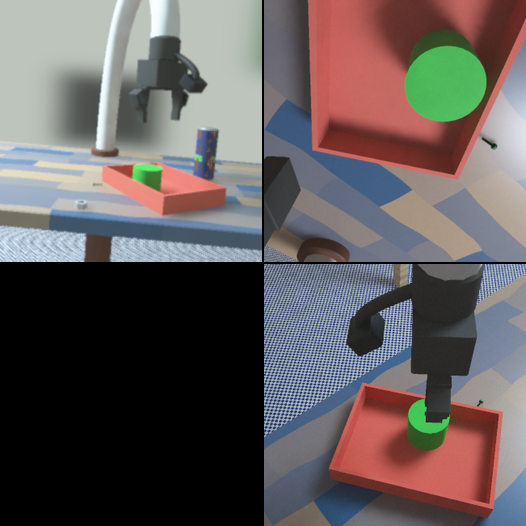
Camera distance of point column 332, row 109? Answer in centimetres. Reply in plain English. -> The picture puts point column 332, row 109 at a depth of 26 centimetres.
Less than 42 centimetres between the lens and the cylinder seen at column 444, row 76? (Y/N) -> Y
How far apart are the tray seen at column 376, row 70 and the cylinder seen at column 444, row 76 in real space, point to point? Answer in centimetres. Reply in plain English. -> In the real scene, the tray seen at column 376, row 70 and the cylinder seen at column 444, row 76 are separated by 8 centimetres, point to point.
